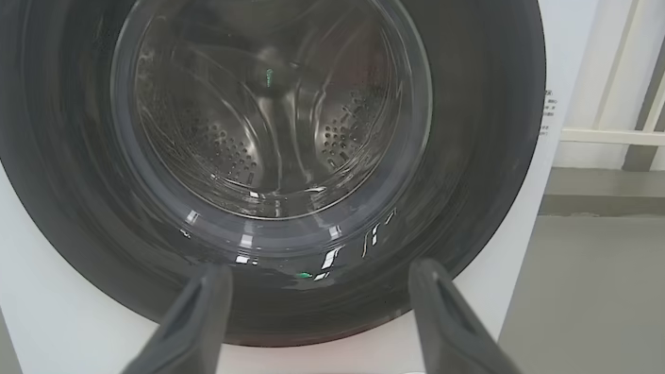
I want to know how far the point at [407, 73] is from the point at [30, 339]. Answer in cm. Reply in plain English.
It comes to 53.2cm.

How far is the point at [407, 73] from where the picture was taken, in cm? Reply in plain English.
I'd say 48.1cm.

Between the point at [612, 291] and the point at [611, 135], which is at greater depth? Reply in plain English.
It's the point at [611, 135].

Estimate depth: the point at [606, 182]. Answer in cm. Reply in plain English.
165.6cm or so.

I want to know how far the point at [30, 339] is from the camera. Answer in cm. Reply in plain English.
Approximately 52.3cm.

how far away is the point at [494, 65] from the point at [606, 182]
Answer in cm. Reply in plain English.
They're about 148.6cm apart.

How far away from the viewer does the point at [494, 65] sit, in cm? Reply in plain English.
About 43.2cm.

